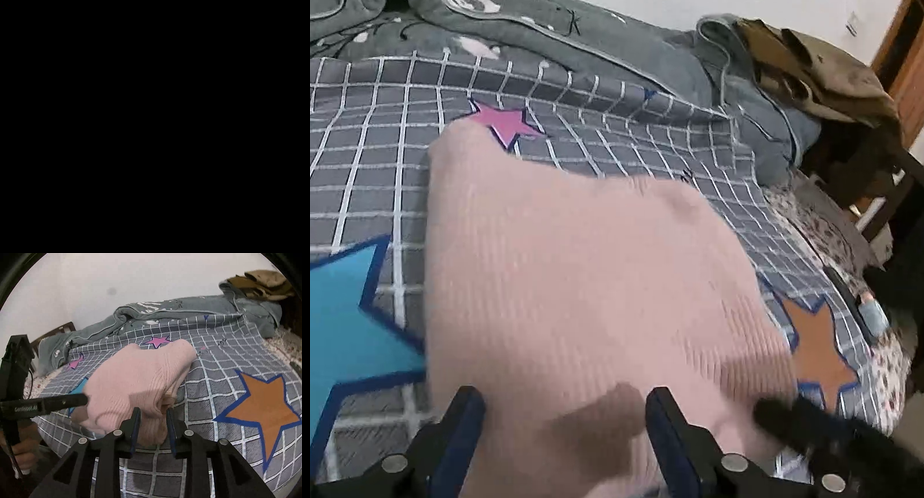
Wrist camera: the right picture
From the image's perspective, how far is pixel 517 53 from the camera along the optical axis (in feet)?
1.456

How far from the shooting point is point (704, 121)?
601mm

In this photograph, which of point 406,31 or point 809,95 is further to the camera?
point 809,95

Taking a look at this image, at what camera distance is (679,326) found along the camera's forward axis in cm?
17.5

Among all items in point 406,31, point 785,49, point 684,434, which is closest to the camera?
point 684,434

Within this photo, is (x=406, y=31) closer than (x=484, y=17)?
Yes

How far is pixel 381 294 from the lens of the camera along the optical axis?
16.6cm

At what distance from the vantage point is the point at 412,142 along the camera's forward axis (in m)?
0.299

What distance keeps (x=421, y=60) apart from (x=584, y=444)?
46.2cm

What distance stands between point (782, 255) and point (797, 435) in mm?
354

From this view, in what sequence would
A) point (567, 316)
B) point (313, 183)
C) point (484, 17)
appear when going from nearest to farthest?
point (567, 316) < point (313, 183) < point (484, 17)

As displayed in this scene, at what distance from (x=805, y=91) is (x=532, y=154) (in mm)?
561

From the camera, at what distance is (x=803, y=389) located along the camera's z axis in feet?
0.859

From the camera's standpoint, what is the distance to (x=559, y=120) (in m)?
0.467

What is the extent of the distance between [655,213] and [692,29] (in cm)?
86.7

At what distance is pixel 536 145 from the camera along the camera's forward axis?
0.396 metres

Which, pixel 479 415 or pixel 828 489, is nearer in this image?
pixel 828 489

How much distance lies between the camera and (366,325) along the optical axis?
14.8cm

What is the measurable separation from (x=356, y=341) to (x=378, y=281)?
0.044m

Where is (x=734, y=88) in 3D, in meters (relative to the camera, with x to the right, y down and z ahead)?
(0.233, -0.314, 0.617)

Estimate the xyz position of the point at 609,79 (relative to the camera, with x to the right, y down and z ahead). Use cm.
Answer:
(-0.3, -25.7, 49.4)

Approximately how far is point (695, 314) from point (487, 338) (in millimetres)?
108

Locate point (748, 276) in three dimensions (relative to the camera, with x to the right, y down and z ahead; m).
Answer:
(0.083, 0.015, 0.215)
